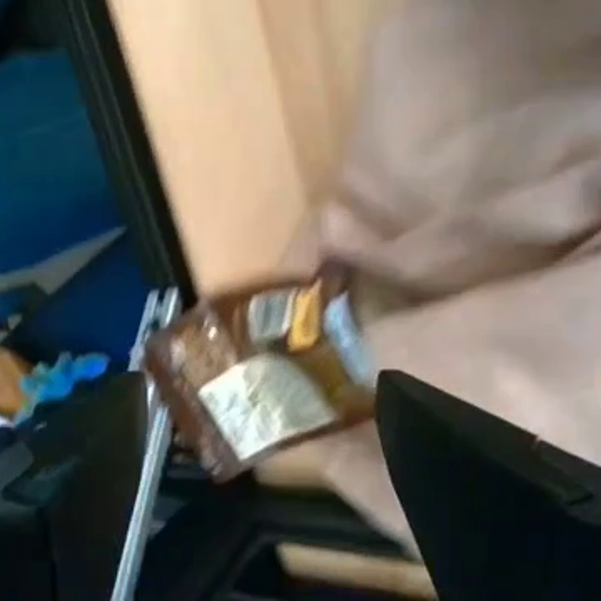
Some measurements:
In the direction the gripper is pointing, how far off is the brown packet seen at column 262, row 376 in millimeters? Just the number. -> 128
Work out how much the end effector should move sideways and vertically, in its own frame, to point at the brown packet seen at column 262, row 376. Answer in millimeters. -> 8 to the right, 65 down
